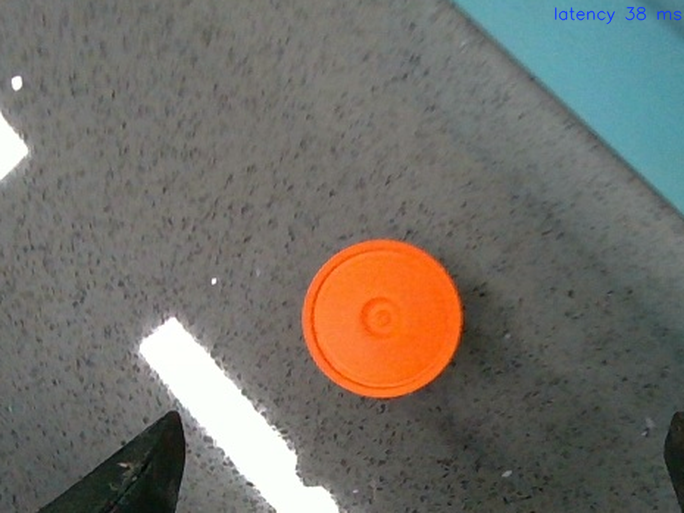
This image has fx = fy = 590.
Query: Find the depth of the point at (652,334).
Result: In this image, the depth of the point at (652,334) is roughly 23.2cm.
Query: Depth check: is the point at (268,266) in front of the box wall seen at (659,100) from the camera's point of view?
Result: No.
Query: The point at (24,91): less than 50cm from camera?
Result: Yes.
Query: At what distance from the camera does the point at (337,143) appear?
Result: Seen from the camera, the point at (337,143) lies at a depth of 26.3cm.
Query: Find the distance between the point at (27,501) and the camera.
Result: The picture puts the point at (27,501) at a depth of 24.1cm.
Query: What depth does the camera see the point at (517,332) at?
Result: The estimated depth of the point at (517,332) from the camera is 23.7cm.
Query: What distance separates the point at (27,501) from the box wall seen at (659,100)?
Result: The real-world distance between the point at (27,501) and the box wall seen at (659,100) is approximately 28.8cm.
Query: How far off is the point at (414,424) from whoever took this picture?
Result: Measured from the camera, the point at (414,424) is 23.3cm away.
